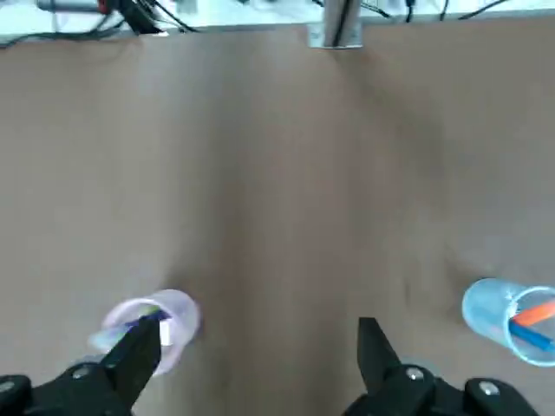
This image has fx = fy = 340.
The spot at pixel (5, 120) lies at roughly 50 centimeters from the camera.
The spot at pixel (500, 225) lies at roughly 49 centimeters from the camera.
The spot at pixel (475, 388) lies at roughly 9 centimeters from the camera.
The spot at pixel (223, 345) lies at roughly 48 centimeters from the camera.
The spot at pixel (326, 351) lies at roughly 48 centimeters from the camera.
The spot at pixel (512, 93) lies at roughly 50 centimeters from the camera.
